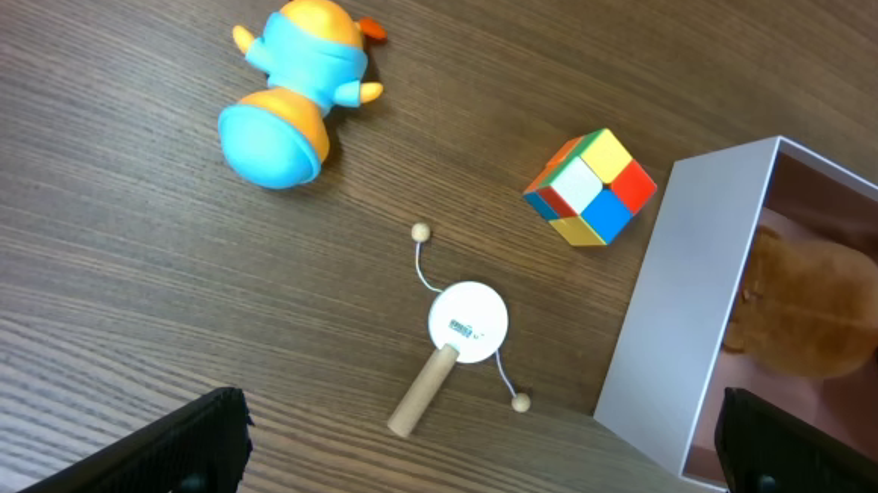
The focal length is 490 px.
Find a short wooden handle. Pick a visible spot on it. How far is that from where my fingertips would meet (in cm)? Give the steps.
Where the fingertips would meet: at (480, 411), depth ≈ 9.5 cm
Short wooden handle: at (432, 375), depth ≈ 29.2 cm
Ahead = object depth - fingertip depth = 29.2 - 9.5 = 19.7 cm
Right of the fingertips ≈ -3.0 cm
Down from the fingertips ≈ 4.8 cm
Total distance = √(ahead² + right² + down²) = √(19.7² + (-3.0)² + 4.8²) = 20.5 cm
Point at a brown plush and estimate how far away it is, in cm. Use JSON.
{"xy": [812, 319], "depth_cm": 29.5}
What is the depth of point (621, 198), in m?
0.286
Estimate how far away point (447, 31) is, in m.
0.312
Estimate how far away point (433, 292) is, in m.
0.307
